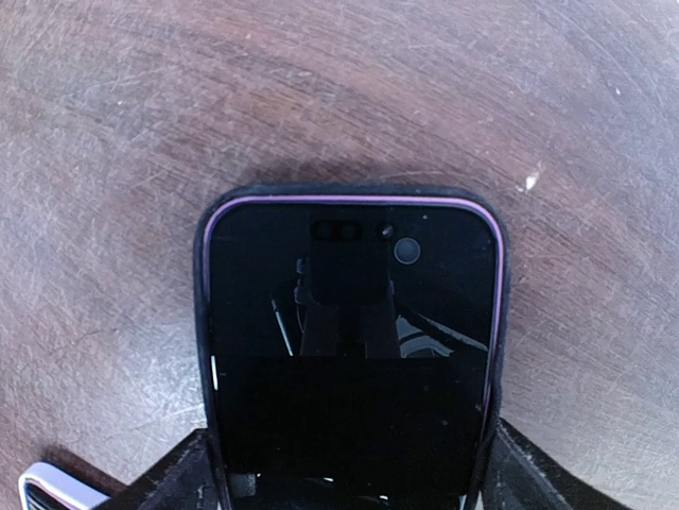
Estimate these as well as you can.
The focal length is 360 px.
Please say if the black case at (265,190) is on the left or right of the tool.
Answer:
Left.
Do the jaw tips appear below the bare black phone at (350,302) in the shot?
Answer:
Yes.
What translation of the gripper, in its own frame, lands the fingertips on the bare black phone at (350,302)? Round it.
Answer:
0 cm left, 5 cm up, 1 cm forward.
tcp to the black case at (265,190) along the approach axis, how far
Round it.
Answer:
2 cm.
